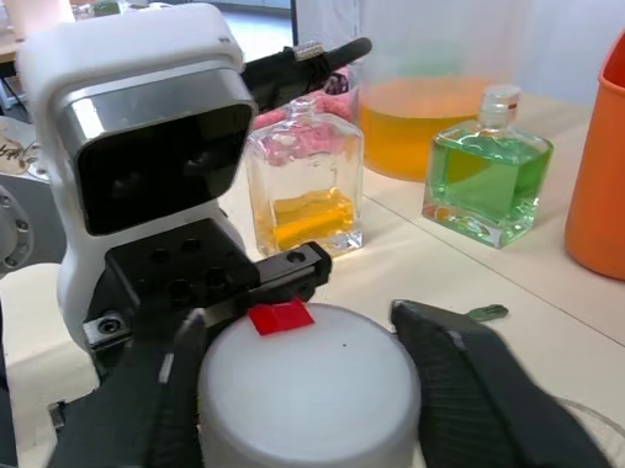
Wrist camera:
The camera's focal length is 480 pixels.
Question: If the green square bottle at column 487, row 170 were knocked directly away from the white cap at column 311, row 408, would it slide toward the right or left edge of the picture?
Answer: right

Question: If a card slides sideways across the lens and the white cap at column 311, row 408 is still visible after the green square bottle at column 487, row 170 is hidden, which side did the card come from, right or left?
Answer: right

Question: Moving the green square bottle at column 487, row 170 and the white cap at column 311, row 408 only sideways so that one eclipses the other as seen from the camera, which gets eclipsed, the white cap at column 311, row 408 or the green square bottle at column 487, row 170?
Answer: the green square bottle

